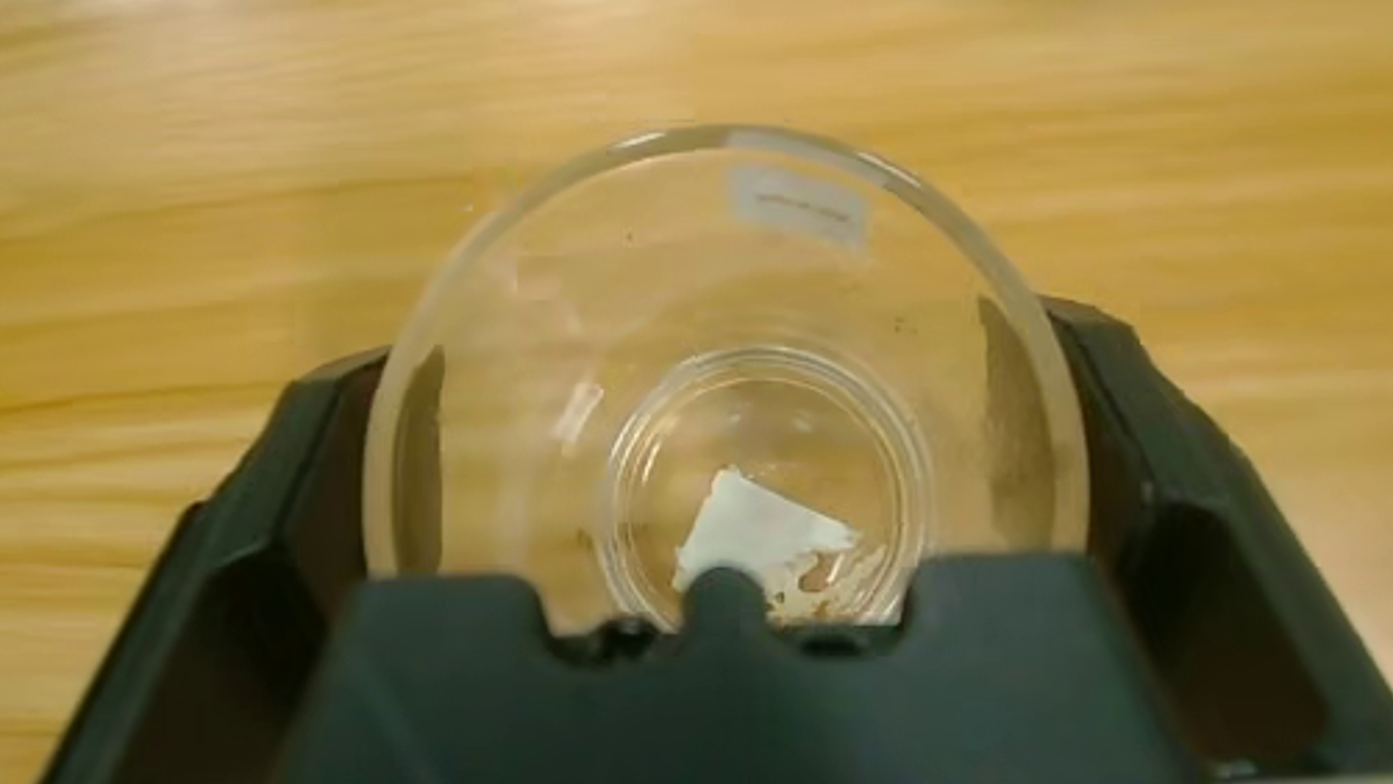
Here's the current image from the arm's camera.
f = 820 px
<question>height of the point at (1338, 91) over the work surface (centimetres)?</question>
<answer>0.0 centimetres</answer>
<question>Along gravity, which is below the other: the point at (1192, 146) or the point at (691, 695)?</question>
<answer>The point at (1192, 146)</answer>
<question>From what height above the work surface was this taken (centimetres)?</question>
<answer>16.3 centimetres</answer>
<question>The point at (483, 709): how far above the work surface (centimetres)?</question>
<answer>11.6 centimetres</answer>
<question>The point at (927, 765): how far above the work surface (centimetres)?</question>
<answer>11.3 centimetres</answer>
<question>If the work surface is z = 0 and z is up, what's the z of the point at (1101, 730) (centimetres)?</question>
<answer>11.1 centimetres</answer>
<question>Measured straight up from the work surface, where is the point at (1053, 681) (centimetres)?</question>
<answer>10.9 centimetres</answer>
